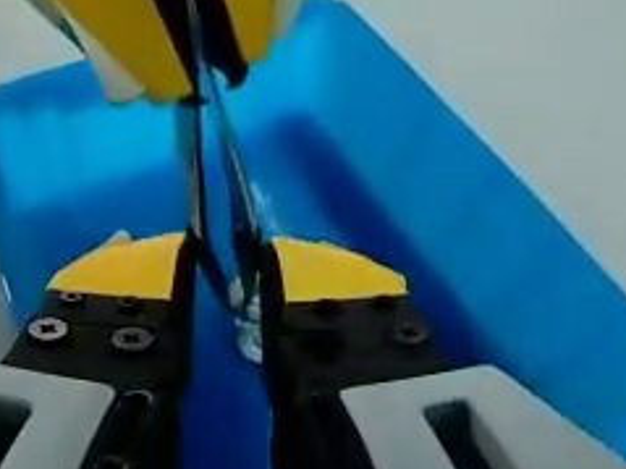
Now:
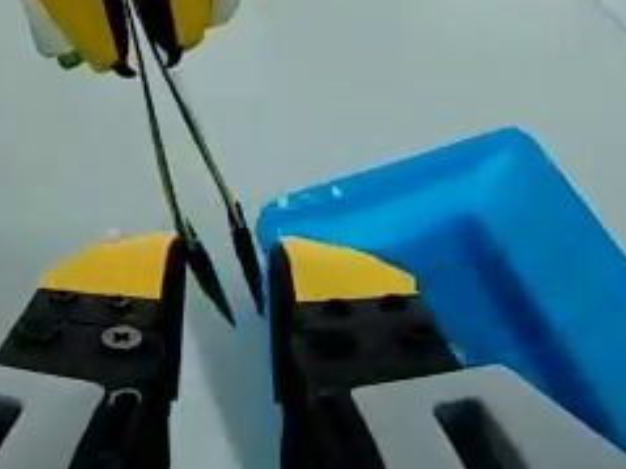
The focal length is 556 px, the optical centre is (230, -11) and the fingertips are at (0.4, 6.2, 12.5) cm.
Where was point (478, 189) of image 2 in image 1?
[303, 84]
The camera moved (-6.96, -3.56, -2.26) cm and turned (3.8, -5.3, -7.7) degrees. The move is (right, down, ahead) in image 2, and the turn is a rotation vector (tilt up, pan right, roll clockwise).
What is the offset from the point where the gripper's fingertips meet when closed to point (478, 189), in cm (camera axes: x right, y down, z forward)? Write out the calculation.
Same point in image 1: (303, 84)
Lens distortion: too large to triangulate
Depth ≈ 20.8 cm
Right of the camera ≈ 10.5 cm
Down from the camera ≈ 8.5 cm
From the fingertips = (right, down, depth) − fingertips = (10.5, 8.5, 20.8) − (0.4, 6.2, 12.5) = (10.1, 2.3, 8.3) cm
Between the fingers? no
